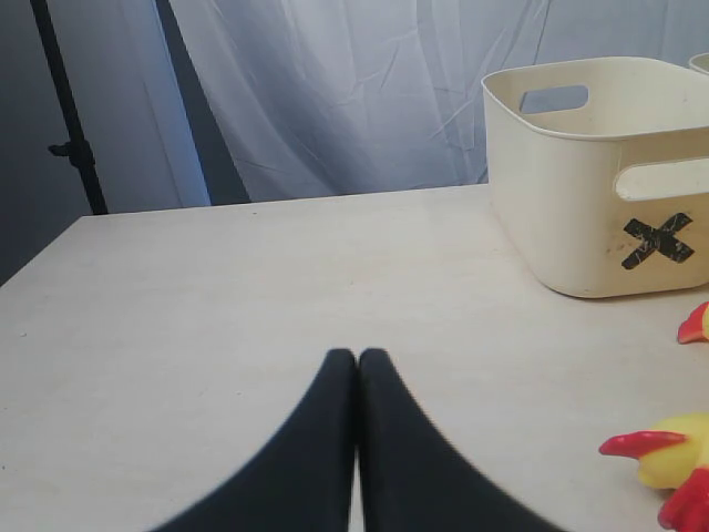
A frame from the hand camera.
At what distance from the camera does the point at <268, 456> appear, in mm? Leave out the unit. 75
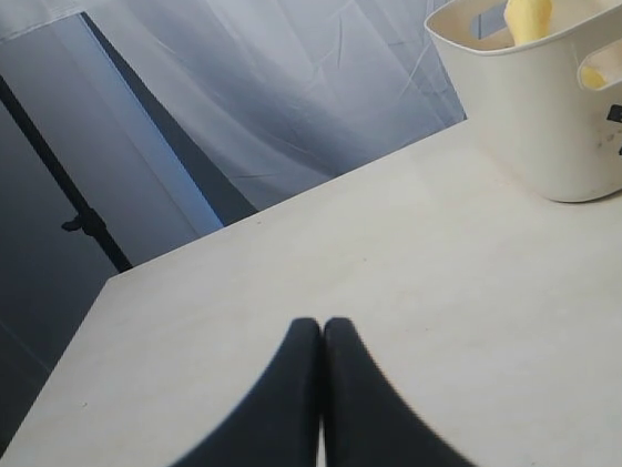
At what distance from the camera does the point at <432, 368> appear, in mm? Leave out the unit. 374
